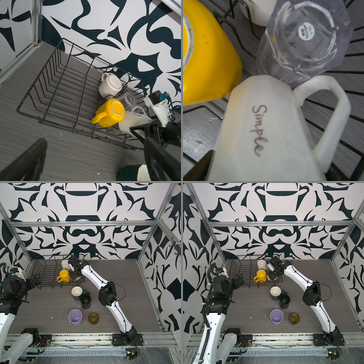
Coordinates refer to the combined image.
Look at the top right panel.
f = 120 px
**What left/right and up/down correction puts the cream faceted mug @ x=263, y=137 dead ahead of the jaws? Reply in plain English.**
Jog 0.1 centimeters left and 3.8 centimeters up.

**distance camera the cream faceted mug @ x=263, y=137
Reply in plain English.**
6.3 centimeters from the camera.

